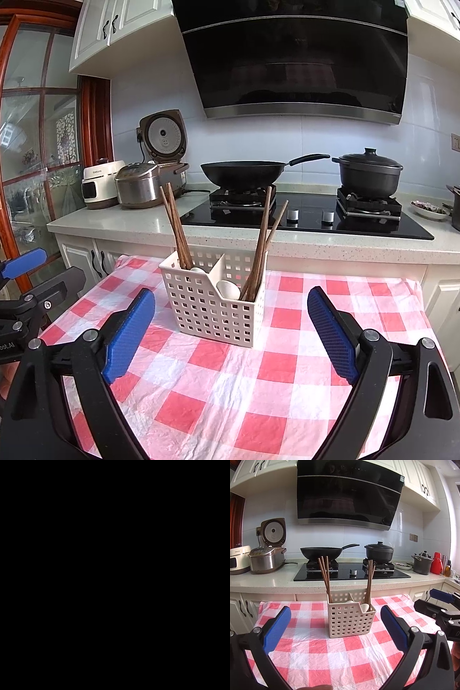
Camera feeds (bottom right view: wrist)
What's the depth of the basket at pixel column 350, row 619 in this frame? Roughly is fine.
12 inches
which one closer to camera, the spot at pixel column 279, row 547 or the spot at pixel column 311, row 506?
the spot at pixel column 311, row 506
distance camera the spot at pixel column 274, row 639
Roughly is fine.
3 inches
How far off is the spot at pixel column 413, row 520 from whoever took this picture? Roughly is fine.
46 inches
Looking at this photo, what's the depth of the spot at pixel column 342, row 554? Roughly is fine.
43 inches
closer one? the spot at pixel column 310, row 578 / the spot at pixel column 426, row 594
the spot at pixel column 310, row 578
